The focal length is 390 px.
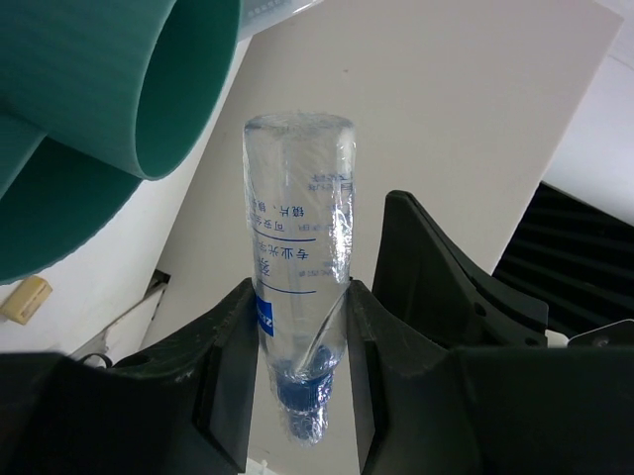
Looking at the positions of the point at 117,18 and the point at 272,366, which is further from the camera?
the point at 272,366

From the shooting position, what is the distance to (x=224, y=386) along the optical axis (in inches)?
3.49

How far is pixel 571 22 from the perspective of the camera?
26.21 inches

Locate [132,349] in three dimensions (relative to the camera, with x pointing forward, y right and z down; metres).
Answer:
(0.684, -0.334, 0.199)

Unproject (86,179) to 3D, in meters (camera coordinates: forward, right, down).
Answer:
(0.160, -0.097, -0.024)

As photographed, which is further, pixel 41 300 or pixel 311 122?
pixel 41 300

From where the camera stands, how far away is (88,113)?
0.087 meters

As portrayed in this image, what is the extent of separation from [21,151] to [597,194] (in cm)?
209.8

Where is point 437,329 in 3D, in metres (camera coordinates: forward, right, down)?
(0.237, 0.071, 0.056)

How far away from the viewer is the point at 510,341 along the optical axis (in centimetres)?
21.0

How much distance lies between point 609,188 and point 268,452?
5.501 feet

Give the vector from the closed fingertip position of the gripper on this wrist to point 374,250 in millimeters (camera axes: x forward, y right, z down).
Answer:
(568, 107, 6)

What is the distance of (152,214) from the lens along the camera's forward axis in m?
0.504

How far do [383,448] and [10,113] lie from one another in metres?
0.114

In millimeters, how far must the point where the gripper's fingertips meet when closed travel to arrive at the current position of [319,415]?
51

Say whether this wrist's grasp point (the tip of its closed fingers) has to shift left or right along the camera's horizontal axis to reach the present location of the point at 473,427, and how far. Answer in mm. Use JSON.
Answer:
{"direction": "right", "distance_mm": 21}

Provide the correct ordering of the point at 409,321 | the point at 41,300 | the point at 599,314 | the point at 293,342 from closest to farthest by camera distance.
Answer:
the point at 293,342 → the point at 409,321 → the point at 41,300 → the point at 599,314

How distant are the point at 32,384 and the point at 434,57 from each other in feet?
2.464

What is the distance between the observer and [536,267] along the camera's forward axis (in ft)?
10.149

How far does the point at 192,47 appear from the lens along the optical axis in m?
0.130

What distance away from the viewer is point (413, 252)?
0.765ft

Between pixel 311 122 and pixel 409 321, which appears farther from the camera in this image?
pixel 409 321

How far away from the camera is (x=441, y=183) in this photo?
2.307 ft

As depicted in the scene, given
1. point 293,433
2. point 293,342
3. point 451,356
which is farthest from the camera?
point 293,433

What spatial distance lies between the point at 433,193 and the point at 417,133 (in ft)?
0.367

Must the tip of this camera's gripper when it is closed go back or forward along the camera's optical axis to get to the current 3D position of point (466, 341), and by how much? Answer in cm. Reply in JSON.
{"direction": "forward", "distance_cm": 7.6}

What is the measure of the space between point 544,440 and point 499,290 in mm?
229
